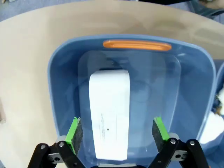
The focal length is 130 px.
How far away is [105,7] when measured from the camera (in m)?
0.192

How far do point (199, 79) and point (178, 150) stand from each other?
11.5 centimetres

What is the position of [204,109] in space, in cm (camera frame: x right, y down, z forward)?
(12.5, 3.2, 13.7)

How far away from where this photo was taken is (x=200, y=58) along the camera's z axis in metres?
0.129

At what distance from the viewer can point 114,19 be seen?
0.197m

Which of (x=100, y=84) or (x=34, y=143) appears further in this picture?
(x=34, y=143)

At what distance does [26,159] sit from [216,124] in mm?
528

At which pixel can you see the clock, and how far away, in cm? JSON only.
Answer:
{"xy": [108, 129], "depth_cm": 15.3}

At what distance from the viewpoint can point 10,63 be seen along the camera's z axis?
220mm

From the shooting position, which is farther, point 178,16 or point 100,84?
point 178,16

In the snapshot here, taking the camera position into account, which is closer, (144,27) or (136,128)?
(144,27)

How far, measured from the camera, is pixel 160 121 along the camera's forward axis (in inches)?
4.89

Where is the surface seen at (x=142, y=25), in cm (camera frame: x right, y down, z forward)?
(5.2, -10.4, 19.8)

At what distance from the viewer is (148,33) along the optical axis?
0.201m

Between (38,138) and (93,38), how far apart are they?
0.953 feet

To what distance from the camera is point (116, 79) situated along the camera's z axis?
142 mm

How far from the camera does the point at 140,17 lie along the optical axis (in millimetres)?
195

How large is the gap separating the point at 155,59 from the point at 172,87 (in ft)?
0.202
